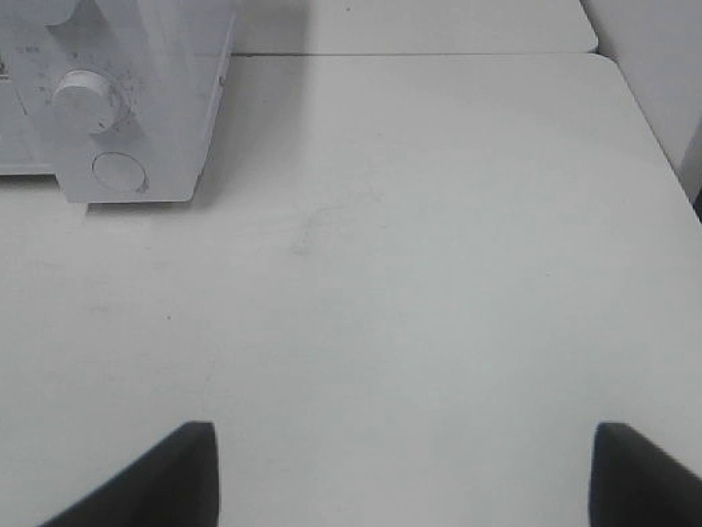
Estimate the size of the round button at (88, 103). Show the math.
Actual size ≈ 4.0 cm
Endpoints: (72, 127), (106, 79)
Size in pixels = √((106 − 72)² + (127 − 79)²) = 59 px
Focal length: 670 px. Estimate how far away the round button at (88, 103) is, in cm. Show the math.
Distance from the camera = focal length × actual size / size in pixels = 670 × 4.0 / 59 = 45.4 cm
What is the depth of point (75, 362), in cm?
43.1
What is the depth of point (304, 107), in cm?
62.6
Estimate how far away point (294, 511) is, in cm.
36.9
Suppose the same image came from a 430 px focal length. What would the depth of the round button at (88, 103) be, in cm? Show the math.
Distance from the camera = focal length × actual size / size in pixels = 430 × 4.0 / 59 = 29.2 cm
